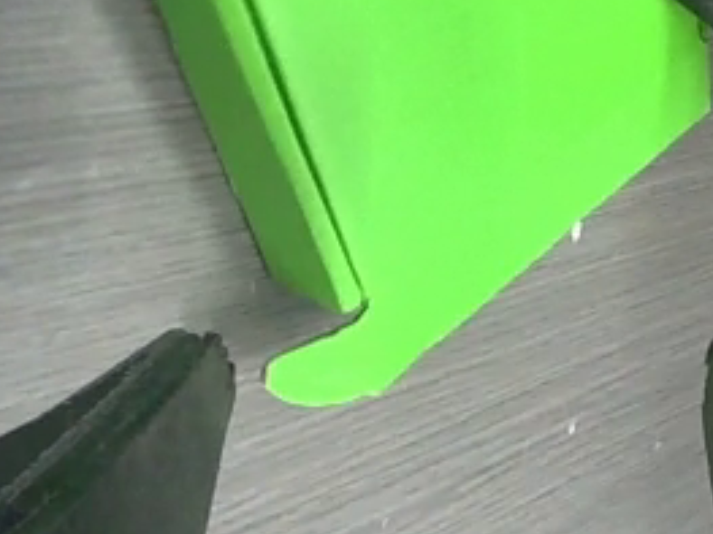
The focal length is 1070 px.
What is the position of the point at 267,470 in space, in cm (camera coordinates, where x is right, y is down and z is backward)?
(-1.9, 4.5, -24.2)

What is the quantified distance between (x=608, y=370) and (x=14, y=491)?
24.4 centimetres

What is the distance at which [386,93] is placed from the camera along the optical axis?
199 mm

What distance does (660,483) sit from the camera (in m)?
0.350

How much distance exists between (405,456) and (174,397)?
0.147 m

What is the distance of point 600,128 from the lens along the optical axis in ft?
0.805

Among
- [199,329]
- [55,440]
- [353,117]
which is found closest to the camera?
[55,440]

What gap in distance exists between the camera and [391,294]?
21.7 cm

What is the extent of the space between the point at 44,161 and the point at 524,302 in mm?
136

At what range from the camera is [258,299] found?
0.228m

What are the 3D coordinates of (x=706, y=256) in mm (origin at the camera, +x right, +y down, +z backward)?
(112, -3, -330)

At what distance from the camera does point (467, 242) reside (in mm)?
227

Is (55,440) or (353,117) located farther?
(353,117)

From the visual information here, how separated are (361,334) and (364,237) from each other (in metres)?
0.022

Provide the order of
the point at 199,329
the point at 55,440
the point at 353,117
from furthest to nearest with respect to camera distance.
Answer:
the point at 199,329, the point at 353,117, the point at 55,440

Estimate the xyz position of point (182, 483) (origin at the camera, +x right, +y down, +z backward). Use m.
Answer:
(-0.021, 0.026, -0.133)

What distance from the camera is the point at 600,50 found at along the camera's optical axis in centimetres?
23.7

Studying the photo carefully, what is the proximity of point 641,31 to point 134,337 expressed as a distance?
0.133 metres

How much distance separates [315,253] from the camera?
203 mm

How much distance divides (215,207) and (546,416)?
5.13 inches

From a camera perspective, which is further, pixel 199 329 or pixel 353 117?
pixel 199 329

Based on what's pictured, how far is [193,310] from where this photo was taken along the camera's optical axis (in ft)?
0.717
